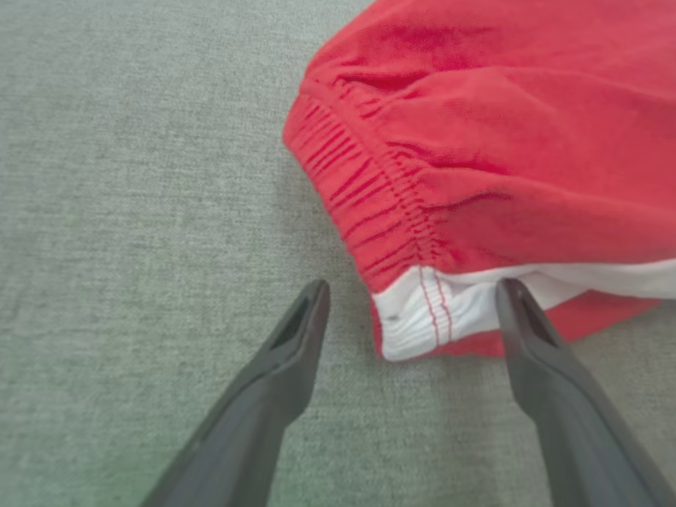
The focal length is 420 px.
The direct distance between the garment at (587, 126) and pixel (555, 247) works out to 5 cm.
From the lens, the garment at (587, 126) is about 12 cm away.
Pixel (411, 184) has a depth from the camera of 10 cm.
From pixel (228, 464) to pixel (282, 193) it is 10 cm.
